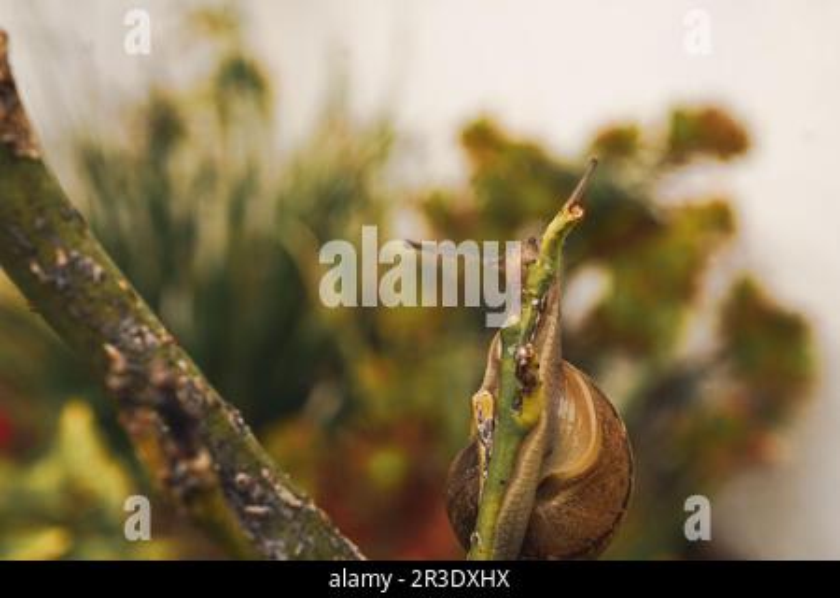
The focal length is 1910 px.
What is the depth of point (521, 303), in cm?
26.5
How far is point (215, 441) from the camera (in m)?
0.27
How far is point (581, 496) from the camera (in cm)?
28.2
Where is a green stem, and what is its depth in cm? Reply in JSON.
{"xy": [519, 398], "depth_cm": 26.6}
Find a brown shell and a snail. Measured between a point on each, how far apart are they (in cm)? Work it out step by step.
Brown shell: at (560, 496), depth ≈ 28.3 cm
Snail: at (551, 447), depth ≈ 28.1 cm
Difference across the image ≈ 0.7 cm
Depth difference = 28.3 - 28.1 = 0.2 cm
Distance = √(difference across the image² + depth difference²) = √(0.7² + 0.2²) = 0.7 cm
